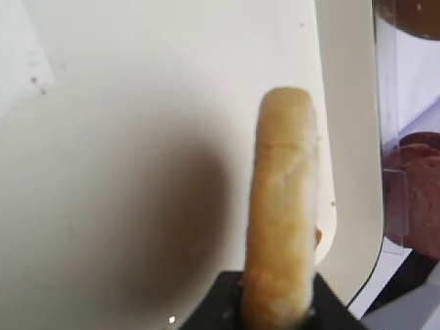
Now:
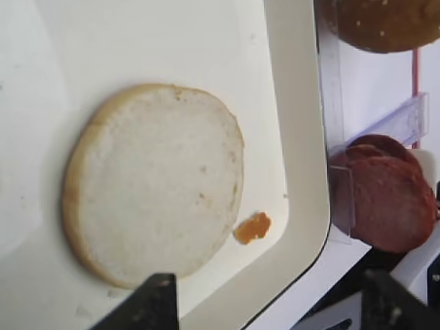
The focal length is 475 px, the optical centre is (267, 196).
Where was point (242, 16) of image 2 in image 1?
[292, 2]
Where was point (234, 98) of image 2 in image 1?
hidden
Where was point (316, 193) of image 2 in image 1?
[368, 199]
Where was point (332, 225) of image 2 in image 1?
[384, 235]
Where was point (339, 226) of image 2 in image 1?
[388, 234]
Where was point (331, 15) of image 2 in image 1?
out of view
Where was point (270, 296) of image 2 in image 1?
hidden
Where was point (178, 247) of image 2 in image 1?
hidden
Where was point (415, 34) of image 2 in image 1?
out of view
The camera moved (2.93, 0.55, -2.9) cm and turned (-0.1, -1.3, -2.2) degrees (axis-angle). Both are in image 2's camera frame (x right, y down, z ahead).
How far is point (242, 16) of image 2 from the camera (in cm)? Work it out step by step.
Same point in image 1: (292, 2)
Lens distortion: small
With the camera's turn undone = (292, 2) rotated by (0.1, 1.3, 2.2) degrees = (310, 2)
Disparity in x = 310 - 242 = 68 px
Pixels from centre = 310 - 267 = 43 px
Depth = (focal length · move right - pixels from centre · move ahead) / disparity = (475 · 2.93 - 43 · (-2.9)) / 68 = (1391.75 - (-124.7)) / 68 = 1516.45 / 68 = 22.3 cm
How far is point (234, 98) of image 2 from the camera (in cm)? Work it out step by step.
Same point in image 1: hidden, so can't triangulate
Depth by eye ≈ 23.2 cm
